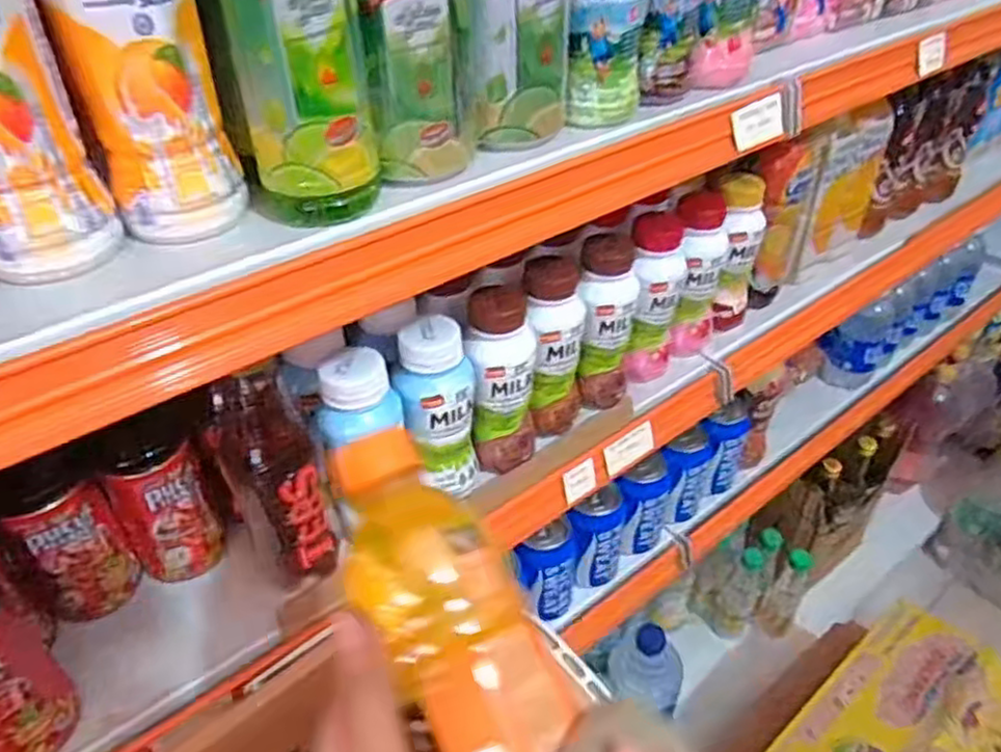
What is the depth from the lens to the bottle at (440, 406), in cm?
48.8
